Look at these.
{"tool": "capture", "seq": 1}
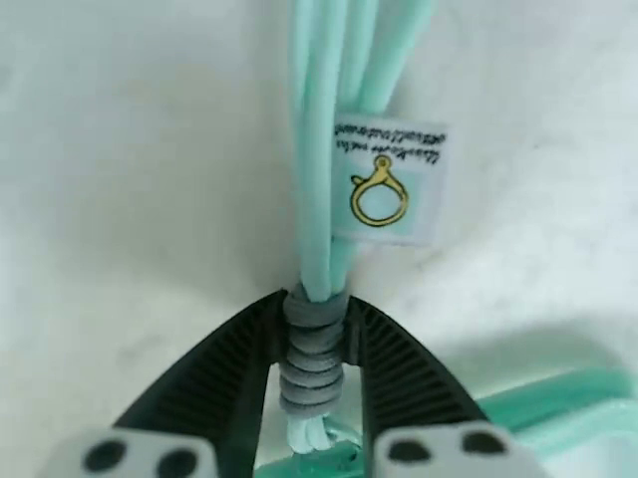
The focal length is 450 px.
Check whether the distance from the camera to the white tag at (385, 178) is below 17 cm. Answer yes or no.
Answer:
yes
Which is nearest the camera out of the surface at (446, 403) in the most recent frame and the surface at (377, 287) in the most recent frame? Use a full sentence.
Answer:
For the surface at (446, 403) in the most recent frame versus the surface at (377, 287) in the most recent frame, closer to the camera is the surface at (446, 403) in the most recent frame.
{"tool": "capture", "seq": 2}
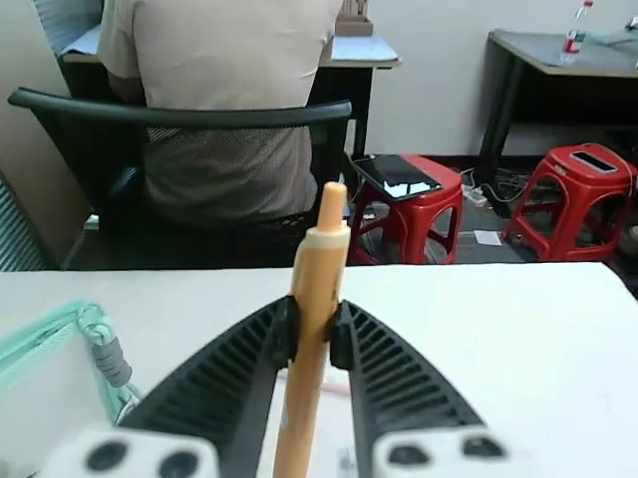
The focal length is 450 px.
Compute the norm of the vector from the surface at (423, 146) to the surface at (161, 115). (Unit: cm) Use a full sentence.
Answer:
The surface at (423, 146) and the surface at (161, 115) are 194.4 cm apart.
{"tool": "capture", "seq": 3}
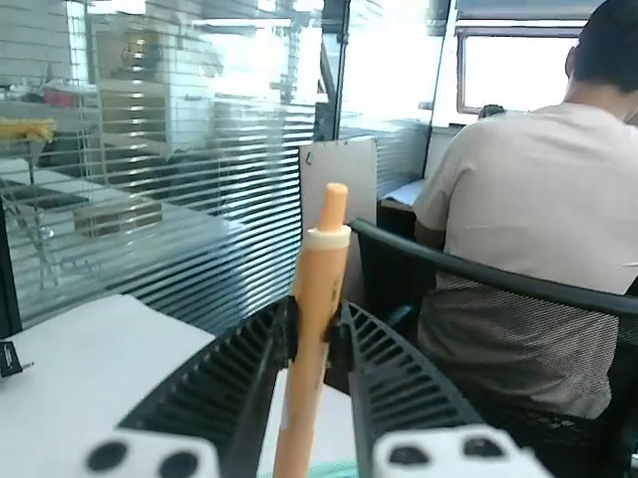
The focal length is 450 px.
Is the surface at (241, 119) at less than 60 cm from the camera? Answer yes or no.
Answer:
no
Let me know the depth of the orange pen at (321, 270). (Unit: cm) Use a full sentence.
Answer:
In camera coordinates, the orange pen at (321, 270) has a depth of 13.3 cm.
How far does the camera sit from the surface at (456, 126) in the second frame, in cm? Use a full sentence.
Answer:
Along the camera's viewing axis, the surface at (456, 126) in the second frame is 239.2 cm out.
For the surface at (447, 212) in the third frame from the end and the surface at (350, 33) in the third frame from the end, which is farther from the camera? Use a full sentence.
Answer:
Seen from the camera, of the surface at (447, 212) in the third frame from the end and the surface at (350, 33) in the third frame from the end the further one is the surface at (447, 212) in the third frame from the end.
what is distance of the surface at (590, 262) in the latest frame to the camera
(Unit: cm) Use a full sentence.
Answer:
The distance between the lens and the surface at (590, 262) in the latest frame is 80.5 cm.
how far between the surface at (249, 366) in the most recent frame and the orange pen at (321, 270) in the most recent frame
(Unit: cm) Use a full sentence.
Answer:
The actual distance between the surface at (249, 366) in the most recent frame and the orange pen at (321, 270) in the most recent frame is close to 3.9 cm.
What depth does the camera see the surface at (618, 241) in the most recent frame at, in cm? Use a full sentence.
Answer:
The image puts the surface at (618, 241) in the most recent frame at a depth of 79.5 cm.
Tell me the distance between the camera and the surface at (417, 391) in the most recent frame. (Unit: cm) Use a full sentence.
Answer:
The depth of the surface at (417, 391) in the most recent frame is 9.5 cm.
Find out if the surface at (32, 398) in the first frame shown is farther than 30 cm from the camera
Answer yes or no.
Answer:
no
